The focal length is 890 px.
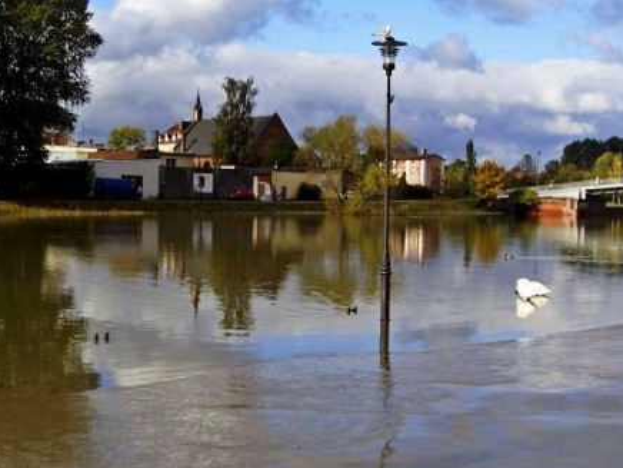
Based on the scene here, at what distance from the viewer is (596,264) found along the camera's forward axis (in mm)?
41272

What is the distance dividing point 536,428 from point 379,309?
11879 mm

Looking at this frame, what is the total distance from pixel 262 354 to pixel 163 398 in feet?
13.9

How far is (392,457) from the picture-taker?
9.55 meters

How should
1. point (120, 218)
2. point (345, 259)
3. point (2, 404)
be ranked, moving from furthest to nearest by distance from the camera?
point (120, 218)
point (345, 259)
point (2, 404)

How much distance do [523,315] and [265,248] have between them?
22443 millimetres

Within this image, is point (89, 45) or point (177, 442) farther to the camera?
point (89, 45)

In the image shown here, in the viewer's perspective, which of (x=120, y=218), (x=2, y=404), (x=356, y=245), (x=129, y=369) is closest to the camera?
(x=2, y=404)

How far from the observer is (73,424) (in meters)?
10.8

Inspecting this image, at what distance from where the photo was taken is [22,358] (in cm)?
1527

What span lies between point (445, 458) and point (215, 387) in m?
4.63

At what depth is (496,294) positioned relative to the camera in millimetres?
27435

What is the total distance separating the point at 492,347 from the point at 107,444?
9.10m

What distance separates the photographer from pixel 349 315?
21.3 m

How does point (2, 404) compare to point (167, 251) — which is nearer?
point (2, 404)

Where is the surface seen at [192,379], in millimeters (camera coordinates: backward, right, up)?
(-13644, -1826, -2236)

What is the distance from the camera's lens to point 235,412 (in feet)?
37.8

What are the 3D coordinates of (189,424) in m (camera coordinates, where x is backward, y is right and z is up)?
(-10.89, -1.50, -2.33)

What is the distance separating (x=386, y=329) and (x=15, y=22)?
187 feet

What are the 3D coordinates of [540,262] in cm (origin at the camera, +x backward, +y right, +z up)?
(-4108, 1074, -133)

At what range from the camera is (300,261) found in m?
37.0

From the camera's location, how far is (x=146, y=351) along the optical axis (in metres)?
16.3

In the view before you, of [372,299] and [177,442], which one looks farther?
[372,299]
